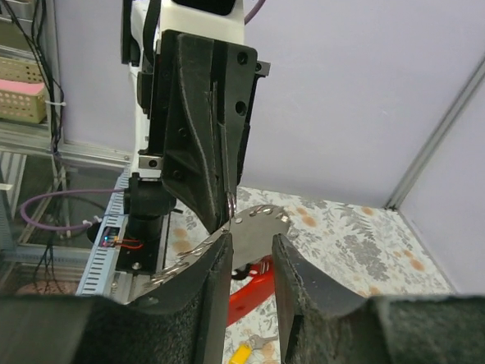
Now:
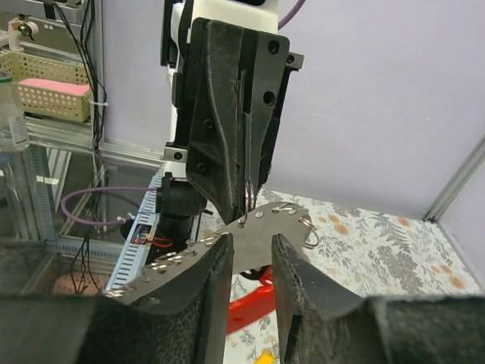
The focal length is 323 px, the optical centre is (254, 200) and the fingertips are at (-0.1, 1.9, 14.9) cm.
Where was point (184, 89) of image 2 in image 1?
[155, 99]
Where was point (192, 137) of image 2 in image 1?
[166, 146]
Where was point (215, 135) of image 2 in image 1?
[191, 145]
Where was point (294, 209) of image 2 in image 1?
[270, 210]
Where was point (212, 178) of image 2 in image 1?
[190, 185]
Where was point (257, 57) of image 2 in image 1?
[227, 68]
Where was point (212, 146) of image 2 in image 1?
[187, 155]
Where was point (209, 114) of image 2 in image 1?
[184, 124]
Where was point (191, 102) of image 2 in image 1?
[164, 112]
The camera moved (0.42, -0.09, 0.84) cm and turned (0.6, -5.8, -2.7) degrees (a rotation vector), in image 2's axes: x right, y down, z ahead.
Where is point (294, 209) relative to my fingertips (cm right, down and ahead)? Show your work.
Match in image 1: (270, 210)
Lens distortion: small
Without the rotation = (270, 210) rotated by (-0.6, 5.8, 2.7) degrees = (302, 215)
Shift in x = 302 − 294 = 8 px, too small to triangulate
Depth by eye ≈ 15.7 cm
Right of the camera = (x − centre x) × depth / focal length = (294 − 254) × 15.7 / 323 = 1.9 cm
Down from the camera = (y − centre y) × depth / focal length = (209 − 200) × 15.7 / 323 = 0.4 cm
From the fingertips = (right, down, depth) − fingertips = (1.9, 0.4, 15.7) − (-0.1, 1.9, 14.9) = (2.0, -1.5, 0.8) cm
Would the fingertips close on that exact spot? no
